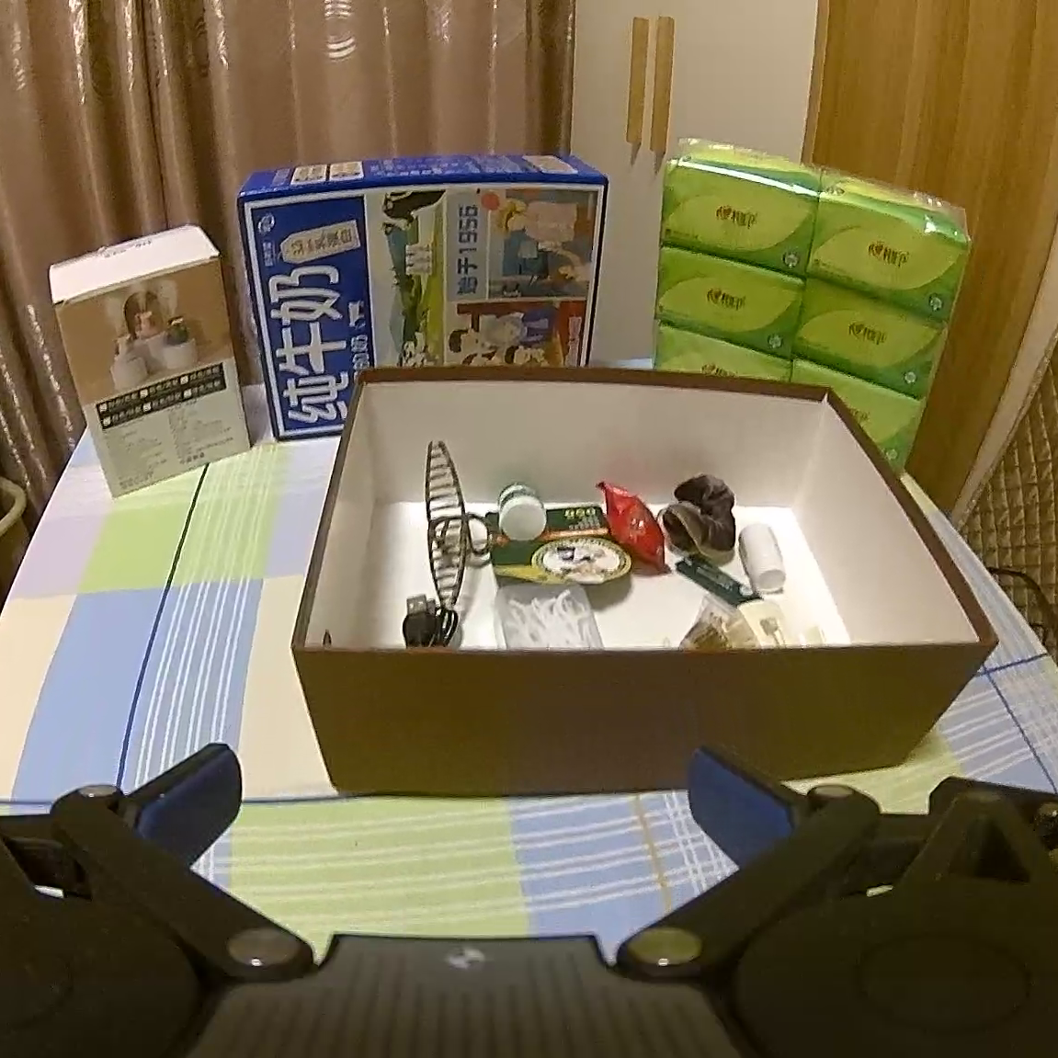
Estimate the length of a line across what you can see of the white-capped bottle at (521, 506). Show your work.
True size ≈ 4.1 cm
Endpoints: (521, 483), (521, 541)
Apparent size = 541 − 483 = 58 px
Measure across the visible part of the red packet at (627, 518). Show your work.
True size ≈ 7.9 cm
Endpoints: (600, 482), (667, 572)
Apparent size = √((667 − 600)² + (572 − 482)²) = 112 px
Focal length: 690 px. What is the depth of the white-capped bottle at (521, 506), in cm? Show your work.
Depth = focal length × true size / apparent size = 690 × 4.1 / 58 = 48.8 cm
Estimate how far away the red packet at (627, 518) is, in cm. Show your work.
Depth = focal length × true size / apparent size = 690 × 7.9 / 112 = 48.7 cm
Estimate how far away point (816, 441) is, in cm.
46.2
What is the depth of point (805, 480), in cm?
48.7
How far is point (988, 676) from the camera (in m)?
0.391
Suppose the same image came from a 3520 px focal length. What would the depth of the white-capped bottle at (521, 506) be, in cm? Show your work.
Depth = focal length × true size / apparent size = 3520 × 4.1 / 58 = 248.8 cm
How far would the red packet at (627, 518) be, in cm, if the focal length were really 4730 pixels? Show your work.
Depth = focal length × true size / apparent size = 4730 × 7.9 / 112 = 333.6 cm
